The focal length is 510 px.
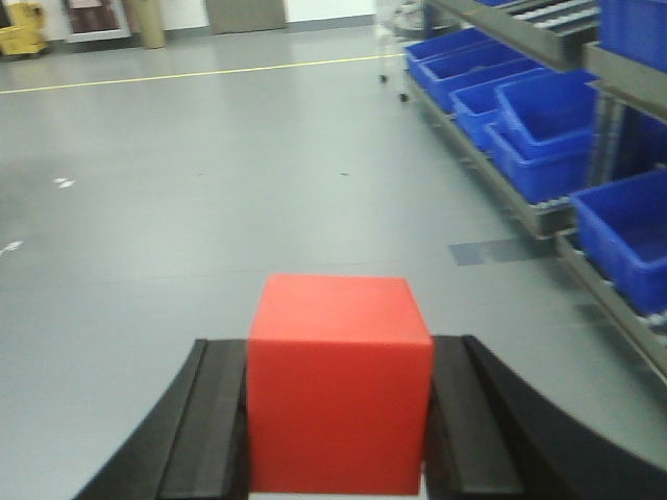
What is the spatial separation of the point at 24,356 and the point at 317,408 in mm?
1742

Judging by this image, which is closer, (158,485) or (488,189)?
(158,485)

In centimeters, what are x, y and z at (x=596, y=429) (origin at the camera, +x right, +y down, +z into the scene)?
(59.6, 45.1, 117.6)

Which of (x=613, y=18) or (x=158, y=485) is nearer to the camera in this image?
(x=158, y=485)

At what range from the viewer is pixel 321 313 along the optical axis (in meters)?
0.106

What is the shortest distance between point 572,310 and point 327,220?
96.0cm

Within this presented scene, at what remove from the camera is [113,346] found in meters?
1.551

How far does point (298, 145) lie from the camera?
276.5 cm

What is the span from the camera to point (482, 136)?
2.034m

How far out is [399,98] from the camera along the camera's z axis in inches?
128.31

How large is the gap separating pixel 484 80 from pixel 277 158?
1064mm

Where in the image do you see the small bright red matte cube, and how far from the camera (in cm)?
[338, 379], 10.1 cm

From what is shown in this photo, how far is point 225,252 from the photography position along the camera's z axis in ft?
6.364

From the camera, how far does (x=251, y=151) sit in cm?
274.9

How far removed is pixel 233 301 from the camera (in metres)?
1.689

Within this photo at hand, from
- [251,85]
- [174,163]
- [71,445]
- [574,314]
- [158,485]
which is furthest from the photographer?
[251,85]

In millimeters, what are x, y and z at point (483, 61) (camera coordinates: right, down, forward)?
(785, -886, 2715)

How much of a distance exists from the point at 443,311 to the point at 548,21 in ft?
2.992
